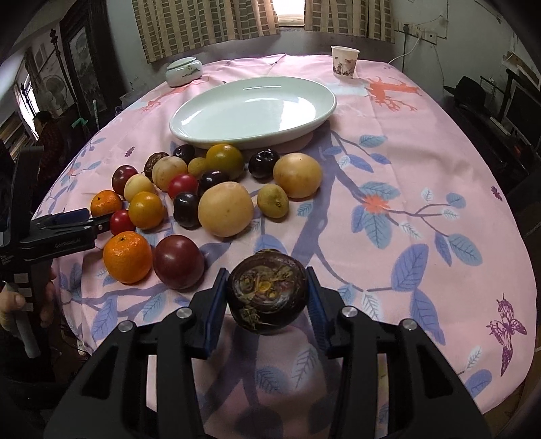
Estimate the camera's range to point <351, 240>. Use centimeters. About 15.6 centimetres
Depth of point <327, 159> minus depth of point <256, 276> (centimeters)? About 12.1 centimetres
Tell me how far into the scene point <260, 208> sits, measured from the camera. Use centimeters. About 17.2 centimetres
